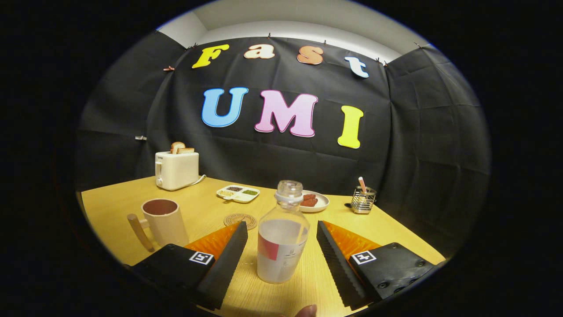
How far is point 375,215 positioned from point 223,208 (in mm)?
540

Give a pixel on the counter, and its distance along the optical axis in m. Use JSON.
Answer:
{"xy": [206, 211], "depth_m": 0.360}

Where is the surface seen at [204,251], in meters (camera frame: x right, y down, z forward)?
(-0.061, 0.075, 0.075)

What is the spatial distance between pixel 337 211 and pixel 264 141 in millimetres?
558

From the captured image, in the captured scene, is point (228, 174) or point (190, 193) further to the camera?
point (228, 174)

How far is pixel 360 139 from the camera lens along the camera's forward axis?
78.1cm

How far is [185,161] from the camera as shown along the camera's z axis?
0.51 metres

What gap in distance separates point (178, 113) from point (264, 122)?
70.0cm

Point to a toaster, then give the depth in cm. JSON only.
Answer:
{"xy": [176, 170], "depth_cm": 45.1}

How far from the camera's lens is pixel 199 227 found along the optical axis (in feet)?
0.91

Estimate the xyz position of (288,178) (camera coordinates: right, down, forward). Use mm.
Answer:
(17, 96, 804)

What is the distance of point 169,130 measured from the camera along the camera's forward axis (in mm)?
801

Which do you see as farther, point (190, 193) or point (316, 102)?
point (316, 102)

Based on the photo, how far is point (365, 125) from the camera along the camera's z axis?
2.538 feet

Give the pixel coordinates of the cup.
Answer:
(164, 221)

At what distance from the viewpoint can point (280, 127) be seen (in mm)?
782

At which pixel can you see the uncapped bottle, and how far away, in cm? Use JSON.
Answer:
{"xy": [282, 237], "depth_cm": 13.1}

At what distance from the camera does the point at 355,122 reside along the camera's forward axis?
773mm

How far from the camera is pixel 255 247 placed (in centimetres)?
24.1

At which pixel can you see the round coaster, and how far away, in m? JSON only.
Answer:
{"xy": [239, 217], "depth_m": 0.354}

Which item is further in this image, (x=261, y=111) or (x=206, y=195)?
(x=261, y=111)

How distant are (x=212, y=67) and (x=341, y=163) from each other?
1.23 metres
